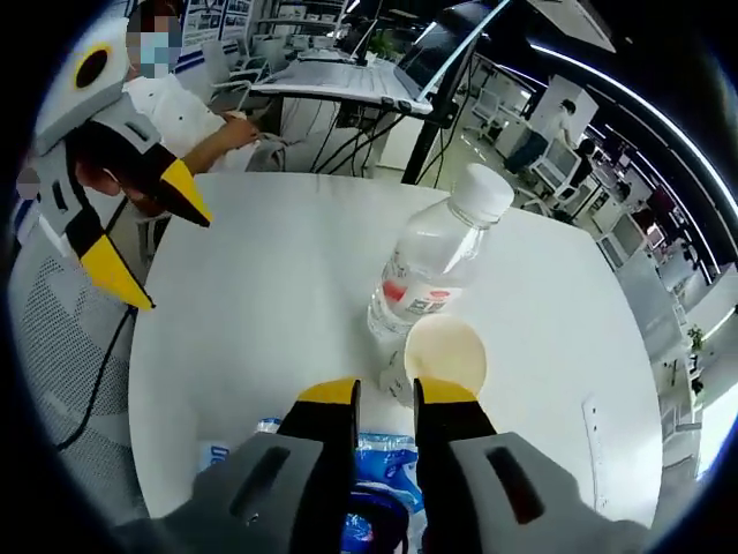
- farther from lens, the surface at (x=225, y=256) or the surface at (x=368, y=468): The surface at (x=225, y=256)
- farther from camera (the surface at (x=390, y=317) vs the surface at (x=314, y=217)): The surface at (x=314, y=217)
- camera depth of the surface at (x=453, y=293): 6 in
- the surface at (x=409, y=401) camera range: 6 in
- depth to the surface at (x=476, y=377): 6 in
